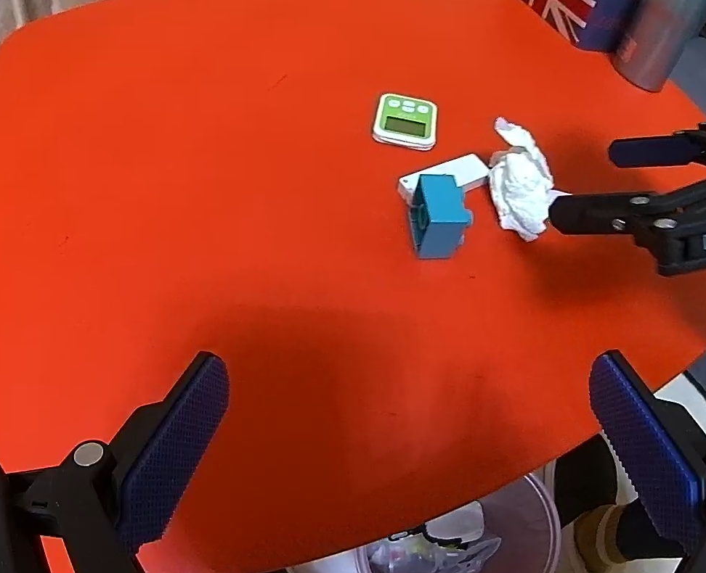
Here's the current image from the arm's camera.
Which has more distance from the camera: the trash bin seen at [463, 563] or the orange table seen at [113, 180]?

trash bin

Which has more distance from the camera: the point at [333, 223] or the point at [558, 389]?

point at [333, 223]

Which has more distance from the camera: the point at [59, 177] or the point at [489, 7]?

point at [489, 7]

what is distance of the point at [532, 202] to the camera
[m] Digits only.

0.235

